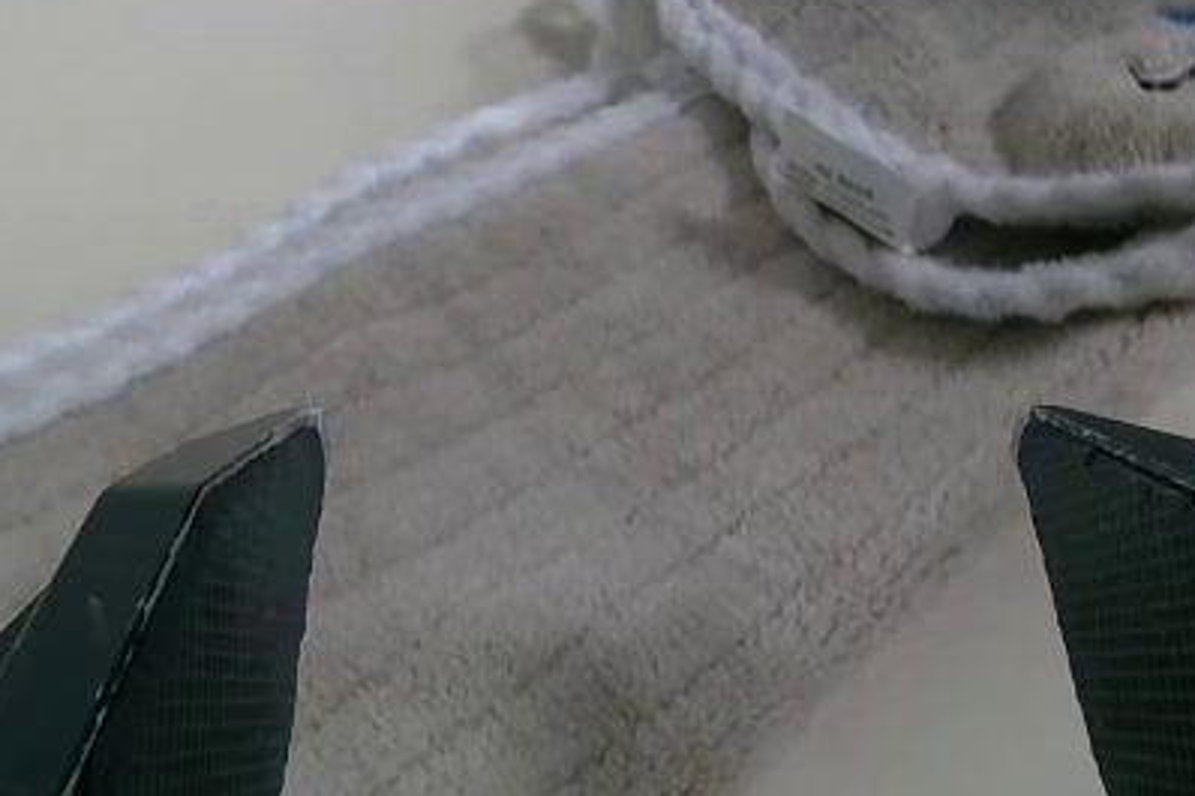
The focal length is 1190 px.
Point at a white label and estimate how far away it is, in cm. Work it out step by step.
Pixel: (821, 163)
Endpoints: (781, 138), (941, 238)
Size in pixels = √((941 − 781)² + (238 − 138)²) = 189 px
True size ≈ 3.2 cm
Depth = focal length × true size ÷ size in pixels = 1190 × 3.2 ÷ 189 = 20.1 cm
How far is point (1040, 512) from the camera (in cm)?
10.2
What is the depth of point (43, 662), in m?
0.06
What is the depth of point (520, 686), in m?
0.14
